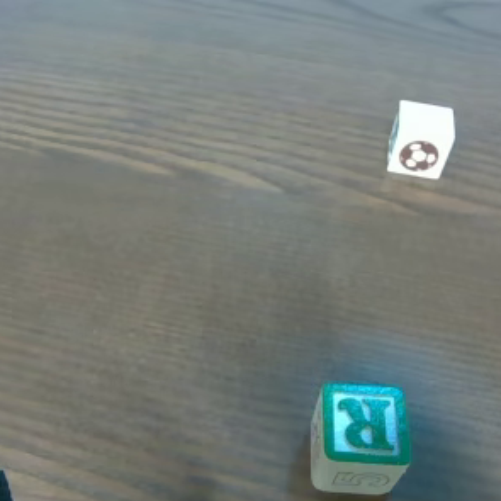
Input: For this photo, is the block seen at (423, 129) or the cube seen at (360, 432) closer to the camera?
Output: cube
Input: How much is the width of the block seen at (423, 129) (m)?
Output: 0.033
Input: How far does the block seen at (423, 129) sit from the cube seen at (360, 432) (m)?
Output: 0.186
